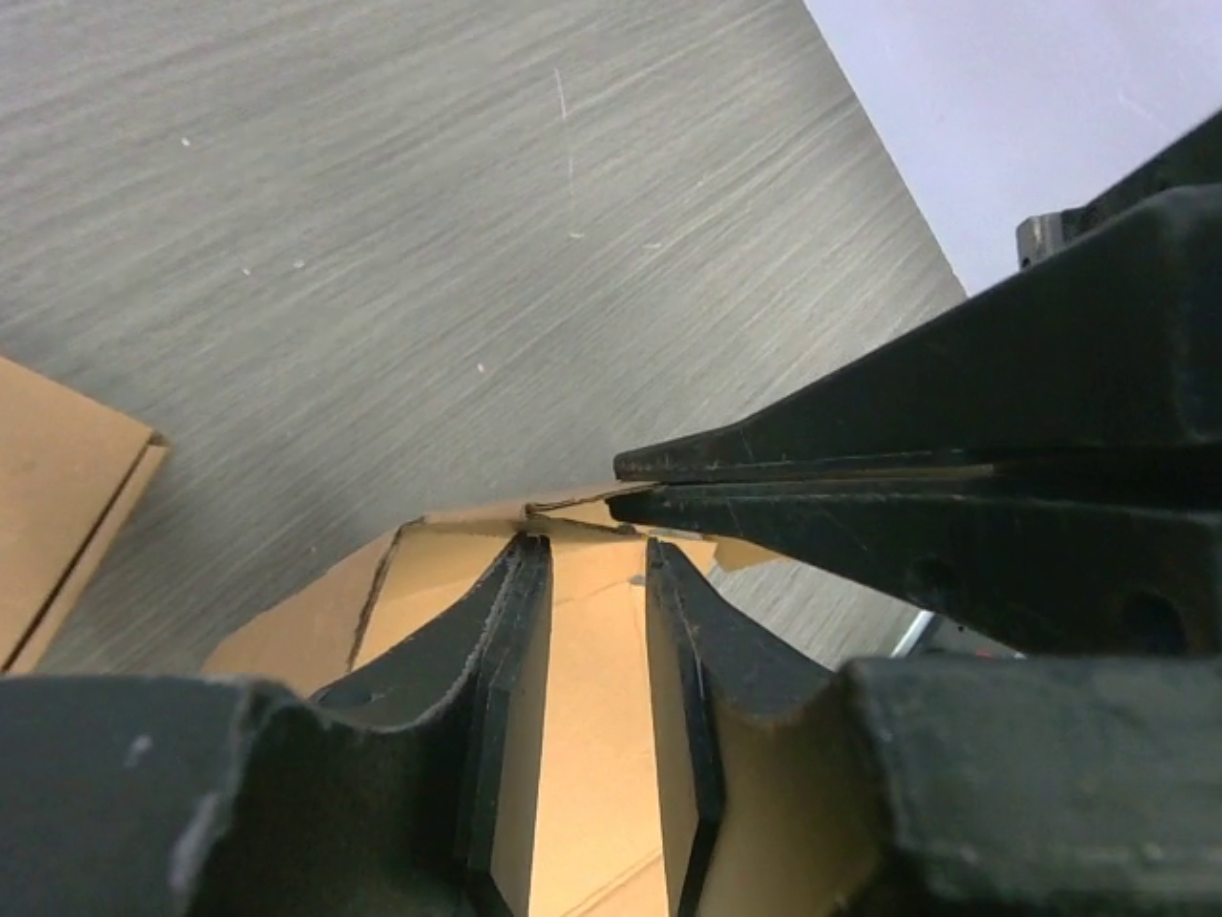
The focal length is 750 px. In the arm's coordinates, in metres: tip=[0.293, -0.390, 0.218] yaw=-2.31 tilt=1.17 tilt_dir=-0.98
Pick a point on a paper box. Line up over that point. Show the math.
Paper box: at (79, 463)
Where the gripper would land: (596, 554)
Gap right in the picture ≈ -0.105 m
Gap up in the picture ≈ 0.040 m
Picture right, in the arm's axes = (cos(yaw), sin(yaw)) = (cos(-2.31), sin(-2.31)) = (-0.674, -0.739)
Picture up, in the arm's axes = (-sin(yaw), cos(yaw)) = (0.739, -0.674)
Move = gap right × picture right + gap up × picture up = -0.105 × (-0.674, -0.739) + 0.040 × (0.739, -0.674) = (0.100, 0.051) m
Target = tip + move = (0.293, -0.390) + (0.100, 0.051) = (0.393, -0.339) m
Length of the move = √(0.100² + 0.051²) = 0.112 m
Lined up already (within 0.02 m)? 0.112 ≥ 0.02, so no
